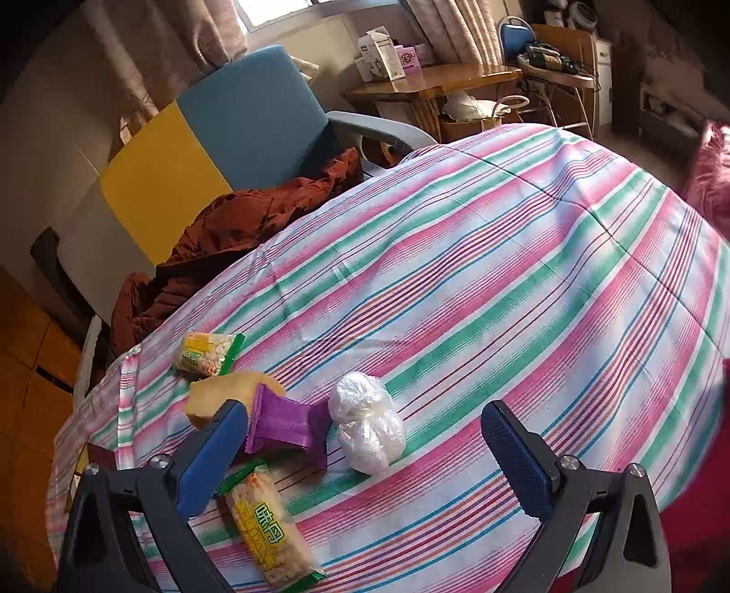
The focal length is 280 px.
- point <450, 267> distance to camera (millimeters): 249
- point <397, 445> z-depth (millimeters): 164
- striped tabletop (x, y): <502, 273>
